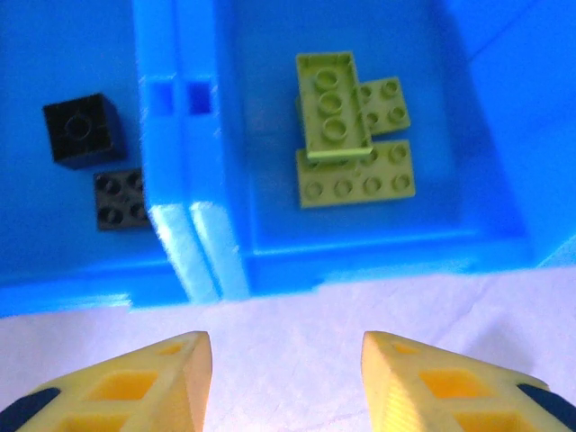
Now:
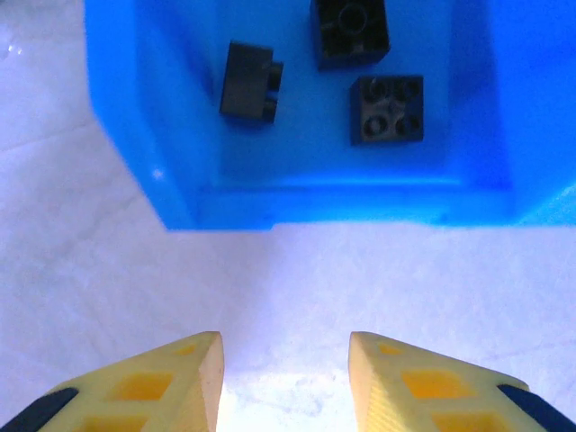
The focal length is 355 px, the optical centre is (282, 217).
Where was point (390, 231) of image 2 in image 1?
[161, 310]
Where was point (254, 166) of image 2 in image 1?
[21, 260]
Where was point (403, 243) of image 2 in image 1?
[176, 321]
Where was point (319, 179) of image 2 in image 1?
[84, 266]
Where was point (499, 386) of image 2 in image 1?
on the gripper
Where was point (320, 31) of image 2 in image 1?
[51, 139]
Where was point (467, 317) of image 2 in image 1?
[253, 392]
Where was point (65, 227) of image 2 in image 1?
out of view
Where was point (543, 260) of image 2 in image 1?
[323, 325]
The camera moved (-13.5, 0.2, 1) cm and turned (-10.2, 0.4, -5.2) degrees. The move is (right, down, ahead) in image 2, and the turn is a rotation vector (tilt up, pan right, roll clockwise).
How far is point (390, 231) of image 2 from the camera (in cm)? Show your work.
Match in image 1: (161, 310)
Lens distortion: small
Without the rotation = (161, 310) rotated by (10.2, -0.4, 5.2) degrees = (157, 234)
Shift in x = 157 - 390 = -233 px
Pixels from centre = 157 - 282 = -125 px
Depth = (focal length * move right - pixels from centre * move ahead) / shift = (355 * (-13.5) - (-125) * 1) / (-233) = (-4792.5 - (-125)) / (-233) = -4667.5 / (-233) = 20.0 cm
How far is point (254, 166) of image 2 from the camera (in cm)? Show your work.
Match in image 1: (21, 260)
Lens distortion: small
Without the rotation = (21, 260) rotated by (10.2, -0.4, 5.2) degrees = (17, 173)
Shift in x = 17 - 254 = -237 px
Pixels from centre = 17 - 282 = -265 px
Depth = (focal length * move right - pixels from centre * move ahead) / shift = (355 * (-13.5) - (-265) * 1) / (-237) = (-4792.5 - (-265)) / (-237) = -4527.5 / (-237) = 19.1 cm
